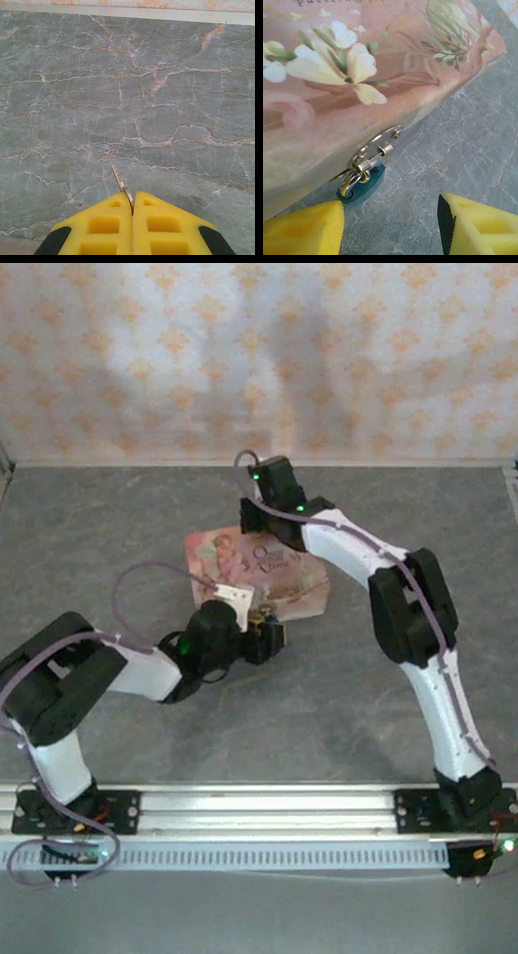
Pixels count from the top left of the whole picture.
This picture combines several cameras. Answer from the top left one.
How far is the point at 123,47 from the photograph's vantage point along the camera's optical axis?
0.23 metres

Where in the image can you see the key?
[121,184]

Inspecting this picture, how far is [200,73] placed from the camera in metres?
0.20

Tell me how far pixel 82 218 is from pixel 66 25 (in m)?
0.27

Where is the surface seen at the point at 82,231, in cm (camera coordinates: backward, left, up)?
(-6.2, 1.3, -3.1)

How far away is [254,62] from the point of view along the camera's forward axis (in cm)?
18.8

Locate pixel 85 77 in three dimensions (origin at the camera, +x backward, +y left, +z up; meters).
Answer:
(-0.231, 0.046, 0.055)

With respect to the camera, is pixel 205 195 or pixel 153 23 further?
pixel 153 23

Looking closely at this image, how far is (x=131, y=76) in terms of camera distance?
0.22m

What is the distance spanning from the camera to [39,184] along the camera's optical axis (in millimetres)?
198

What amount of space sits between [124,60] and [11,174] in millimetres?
165

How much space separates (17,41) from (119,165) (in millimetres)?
230

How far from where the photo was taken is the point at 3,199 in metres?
0.20

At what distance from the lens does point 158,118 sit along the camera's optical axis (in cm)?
19.2

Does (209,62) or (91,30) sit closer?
(209,62)

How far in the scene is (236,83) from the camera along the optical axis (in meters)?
0.18

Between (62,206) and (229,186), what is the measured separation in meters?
0.14
